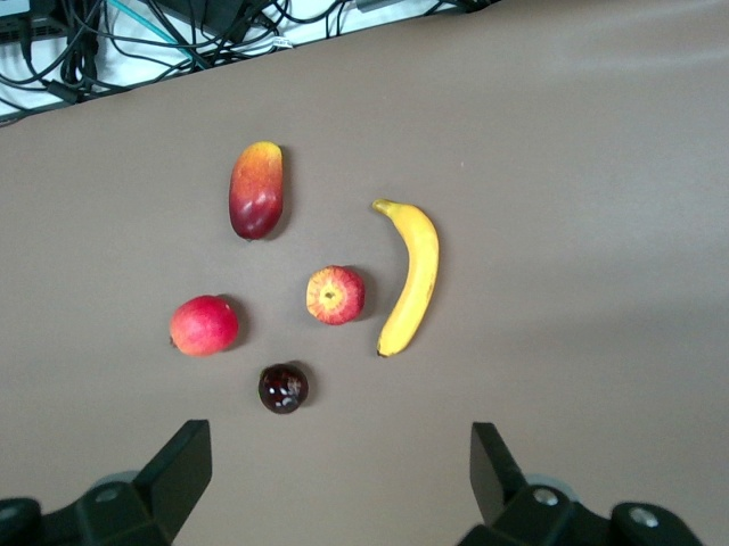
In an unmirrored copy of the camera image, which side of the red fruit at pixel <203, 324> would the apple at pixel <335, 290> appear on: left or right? right
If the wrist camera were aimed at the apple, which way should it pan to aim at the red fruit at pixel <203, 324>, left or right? left
